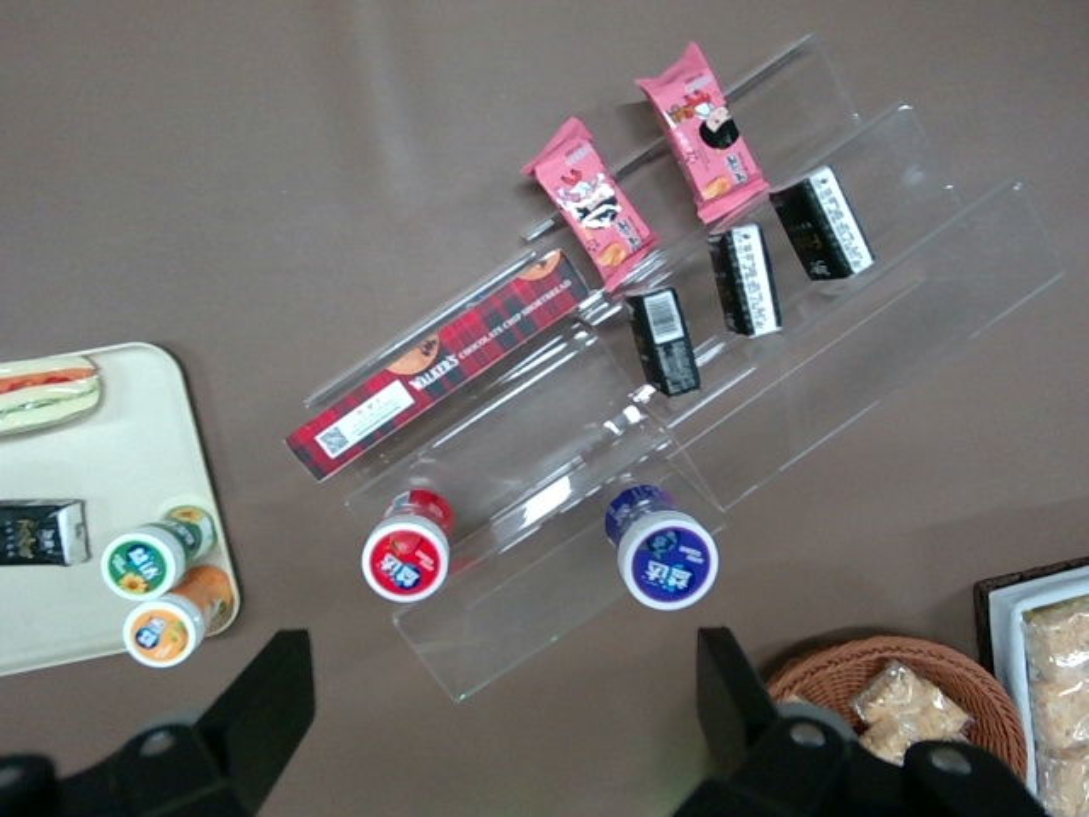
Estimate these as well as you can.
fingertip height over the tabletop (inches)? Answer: Roughly 17.0 in
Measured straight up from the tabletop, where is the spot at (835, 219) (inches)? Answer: Roughly 5.7 in
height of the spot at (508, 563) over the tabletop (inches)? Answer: Roughly 0.7 in
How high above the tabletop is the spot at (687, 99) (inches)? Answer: Roughly 2.6 in
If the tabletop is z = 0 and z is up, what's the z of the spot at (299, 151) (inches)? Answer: Roughly 0.0 in
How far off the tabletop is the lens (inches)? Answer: Roughly 22.7 in
